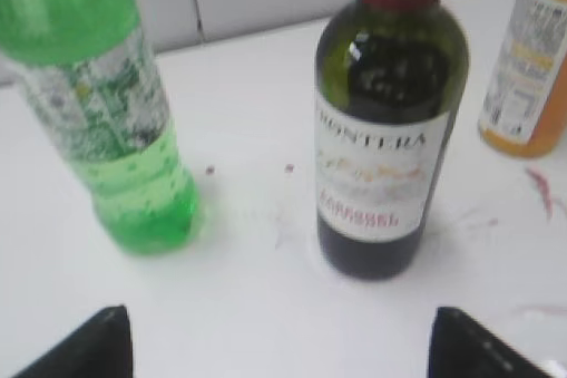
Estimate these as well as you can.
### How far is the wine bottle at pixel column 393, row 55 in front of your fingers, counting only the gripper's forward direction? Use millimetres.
118

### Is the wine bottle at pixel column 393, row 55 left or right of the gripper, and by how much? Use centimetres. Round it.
right 5

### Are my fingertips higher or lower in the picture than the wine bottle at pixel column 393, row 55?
lower

